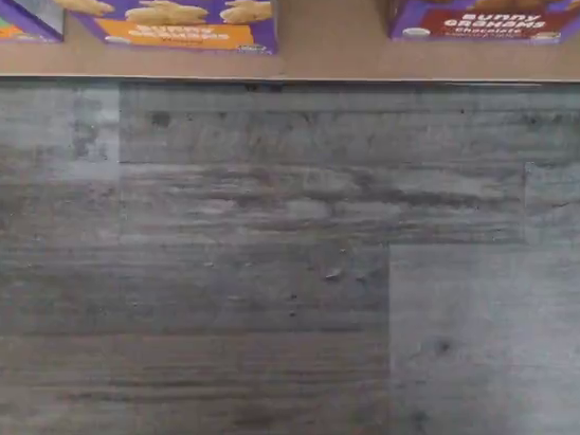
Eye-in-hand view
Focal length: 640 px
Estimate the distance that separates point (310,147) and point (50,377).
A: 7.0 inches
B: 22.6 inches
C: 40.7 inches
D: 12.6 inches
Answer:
D
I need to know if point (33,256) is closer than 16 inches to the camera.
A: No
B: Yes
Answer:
A
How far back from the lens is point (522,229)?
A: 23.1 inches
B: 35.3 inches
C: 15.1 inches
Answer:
A
